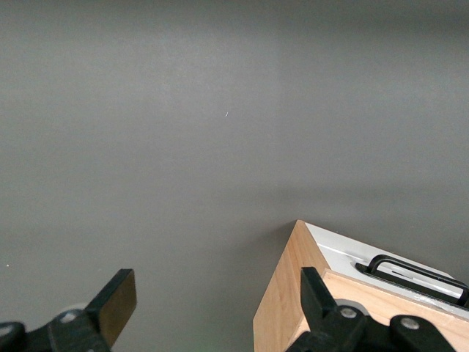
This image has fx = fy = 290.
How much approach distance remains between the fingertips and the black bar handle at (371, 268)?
Approx. 10.2 inches.
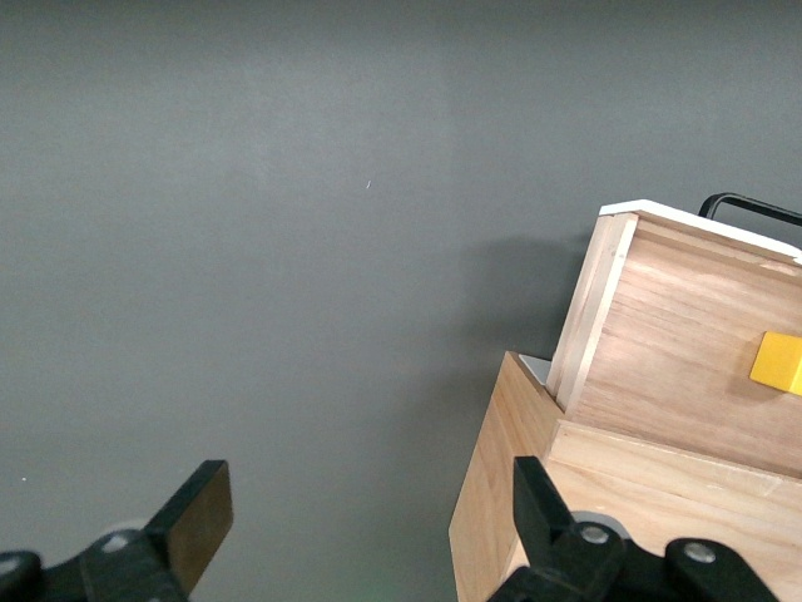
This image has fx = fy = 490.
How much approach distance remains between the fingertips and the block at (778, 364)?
Approx. 10.7 inches.
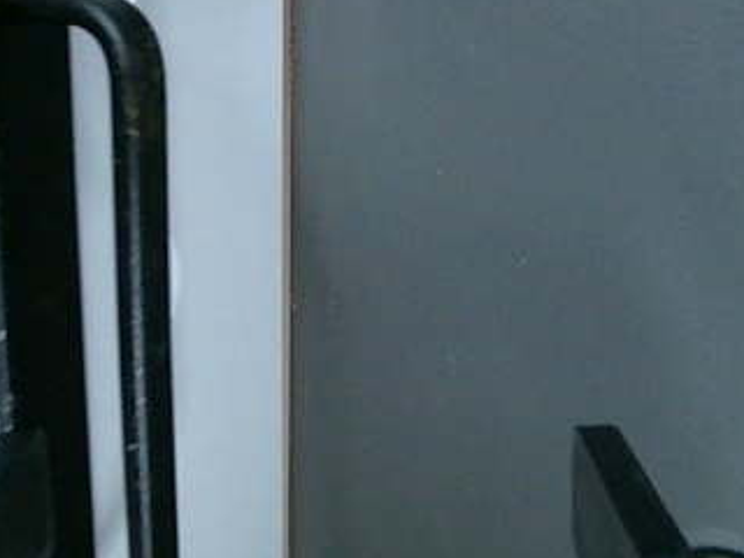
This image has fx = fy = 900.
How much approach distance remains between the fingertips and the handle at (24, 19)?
Approx. 1.4 inches.
